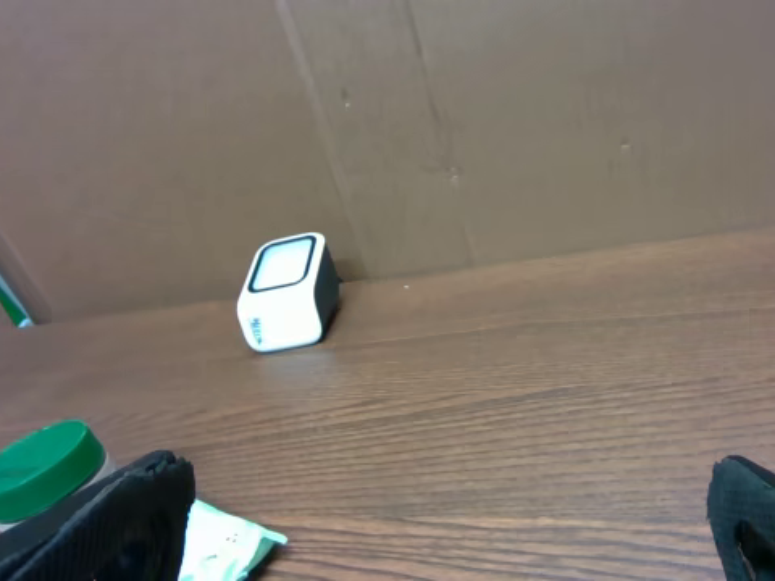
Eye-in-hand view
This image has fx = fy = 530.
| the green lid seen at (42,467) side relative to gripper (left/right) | left |
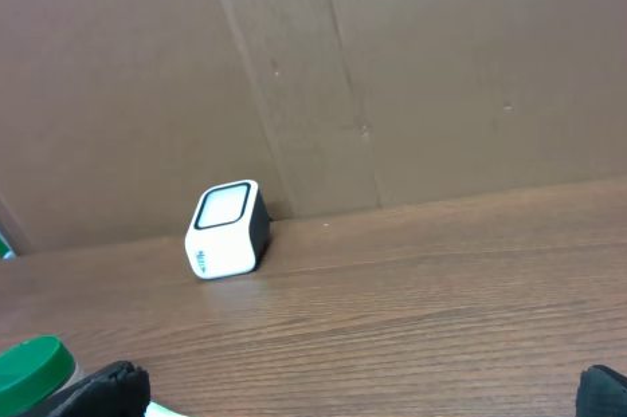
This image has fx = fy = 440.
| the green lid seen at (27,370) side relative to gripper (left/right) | left |
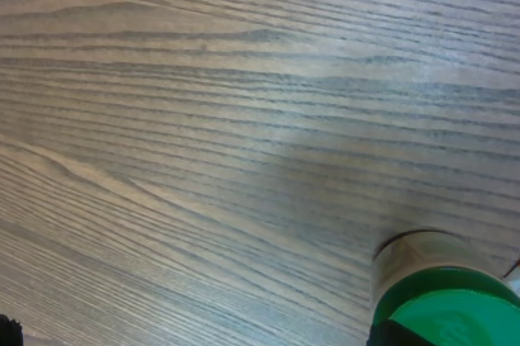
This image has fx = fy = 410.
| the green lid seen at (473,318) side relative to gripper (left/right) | right |
